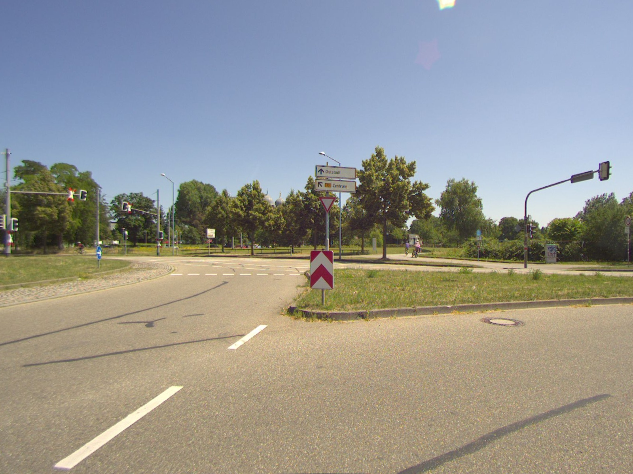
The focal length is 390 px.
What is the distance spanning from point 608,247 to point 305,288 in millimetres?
33966

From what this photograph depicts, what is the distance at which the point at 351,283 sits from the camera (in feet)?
37.8

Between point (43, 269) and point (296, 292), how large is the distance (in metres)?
10.2

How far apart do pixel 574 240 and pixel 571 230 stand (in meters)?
1.28

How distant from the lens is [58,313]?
25.1 feet

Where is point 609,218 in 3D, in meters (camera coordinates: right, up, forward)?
(24.67, 1.48, 32.04)

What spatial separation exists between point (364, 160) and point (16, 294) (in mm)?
29928

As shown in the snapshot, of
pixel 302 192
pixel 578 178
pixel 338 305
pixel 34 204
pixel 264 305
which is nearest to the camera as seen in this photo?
pixel 338 305

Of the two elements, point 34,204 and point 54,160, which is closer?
point 34,204

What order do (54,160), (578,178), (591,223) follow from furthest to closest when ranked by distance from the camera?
(54,160), (591,223), (578,178)

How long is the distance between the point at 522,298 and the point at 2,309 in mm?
10989

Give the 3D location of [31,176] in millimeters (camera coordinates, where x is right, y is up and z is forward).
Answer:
(-40882, 8320, 57237)

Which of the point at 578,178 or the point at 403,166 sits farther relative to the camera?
the point at 403,166

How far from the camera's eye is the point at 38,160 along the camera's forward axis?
60.2 m

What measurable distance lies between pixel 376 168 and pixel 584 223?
19882 mm

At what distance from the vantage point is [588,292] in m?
9.69

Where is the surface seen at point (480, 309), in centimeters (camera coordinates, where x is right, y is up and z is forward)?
(353, -149, 822)

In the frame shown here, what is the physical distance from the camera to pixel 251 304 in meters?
8.87

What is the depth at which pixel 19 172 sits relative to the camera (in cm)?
5842

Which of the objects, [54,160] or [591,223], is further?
[54,160]

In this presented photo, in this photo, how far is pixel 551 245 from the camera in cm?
3140

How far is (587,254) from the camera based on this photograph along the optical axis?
33387mm

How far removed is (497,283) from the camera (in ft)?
35.6
